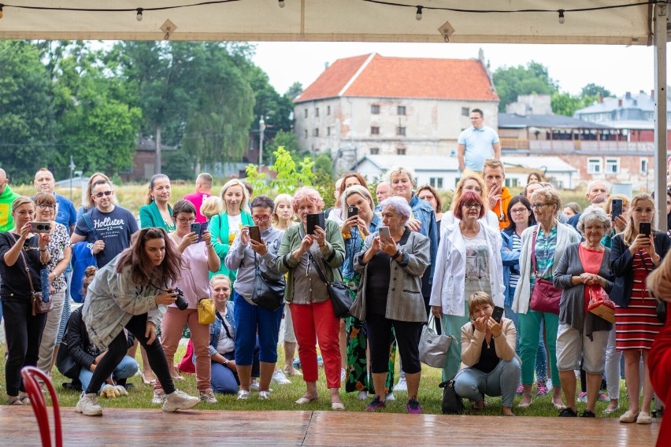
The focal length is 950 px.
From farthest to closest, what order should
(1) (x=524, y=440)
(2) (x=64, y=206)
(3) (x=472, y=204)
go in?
(2) (x=64, y=206)
(3) (x=472, y=204)
(1) (x=524, y=440)

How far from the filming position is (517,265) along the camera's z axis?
8203mm

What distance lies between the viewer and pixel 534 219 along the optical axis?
332 inches

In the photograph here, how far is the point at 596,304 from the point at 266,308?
8.37ft

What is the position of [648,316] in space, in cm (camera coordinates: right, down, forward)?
(222, 66, 678)

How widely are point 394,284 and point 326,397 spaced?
123cm

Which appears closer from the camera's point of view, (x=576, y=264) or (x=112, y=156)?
(x=576, y=264)

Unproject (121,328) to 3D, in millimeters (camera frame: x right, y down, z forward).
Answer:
(-1537, 756, 6859)

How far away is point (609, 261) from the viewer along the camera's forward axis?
23.3 ft

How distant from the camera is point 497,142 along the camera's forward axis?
12.1 meters

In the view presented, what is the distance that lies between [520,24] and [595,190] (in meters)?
2.96

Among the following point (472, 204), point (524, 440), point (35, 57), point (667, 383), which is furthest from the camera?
point (35, 57)

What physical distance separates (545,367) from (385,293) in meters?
1.87

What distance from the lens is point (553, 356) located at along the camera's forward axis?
767cm

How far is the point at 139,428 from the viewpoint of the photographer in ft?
21.4

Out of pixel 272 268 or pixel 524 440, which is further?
pixel 272 268

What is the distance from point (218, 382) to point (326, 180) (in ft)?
34.0

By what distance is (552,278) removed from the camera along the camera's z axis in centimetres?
747

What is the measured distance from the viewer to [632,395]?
682cm

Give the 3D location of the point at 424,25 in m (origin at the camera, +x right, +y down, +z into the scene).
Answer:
(0.68, -1.51, 7.26)

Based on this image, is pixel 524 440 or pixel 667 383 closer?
pixel 667 383

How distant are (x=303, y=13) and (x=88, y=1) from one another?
1625mm

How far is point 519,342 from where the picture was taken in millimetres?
7770
